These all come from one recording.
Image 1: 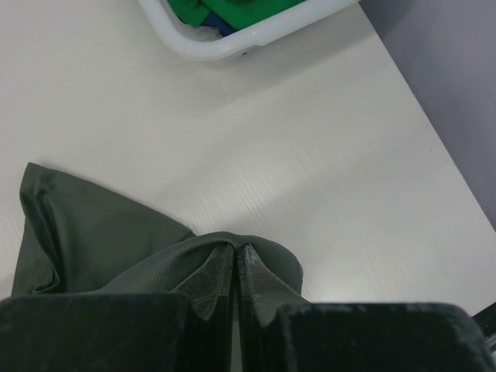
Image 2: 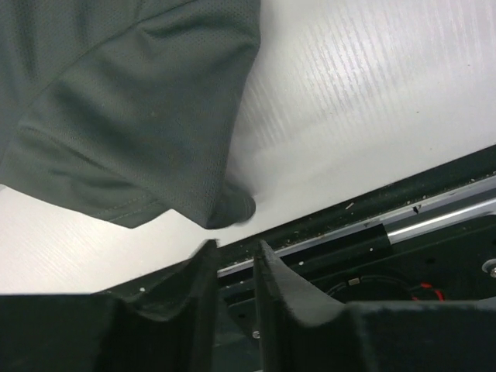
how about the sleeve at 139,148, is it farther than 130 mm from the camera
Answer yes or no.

Yes.

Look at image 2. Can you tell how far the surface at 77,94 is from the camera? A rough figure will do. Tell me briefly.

Looking through the camera, the surface at 77,94 is about 163 mm away.

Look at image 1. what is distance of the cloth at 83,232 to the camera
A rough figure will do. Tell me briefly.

The cloth at 83,232 appears at a camera distance of 313 mm.

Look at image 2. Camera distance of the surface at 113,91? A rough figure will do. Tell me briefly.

The depth of the surface at 113,91 is 165 mm.

